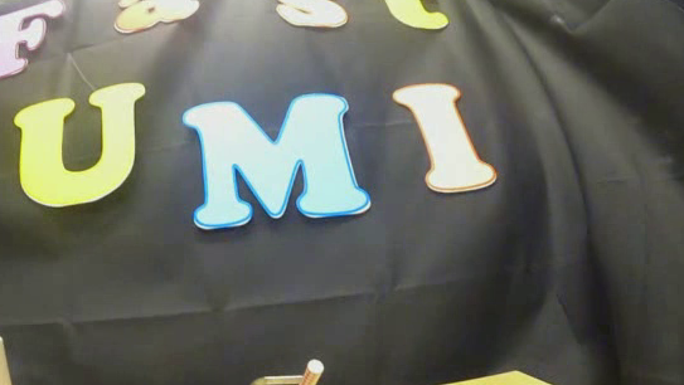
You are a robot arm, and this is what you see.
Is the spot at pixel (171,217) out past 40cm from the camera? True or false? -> True
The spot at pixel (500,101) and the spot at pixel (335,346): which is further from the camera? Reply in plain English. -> The spot at pixel (500,101) is the farther one.
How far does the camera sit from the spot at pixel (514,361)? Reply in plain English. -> About 73.9cm from the camera.
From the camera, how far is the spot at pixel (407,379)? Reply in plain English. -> Depth: 69.6cm.
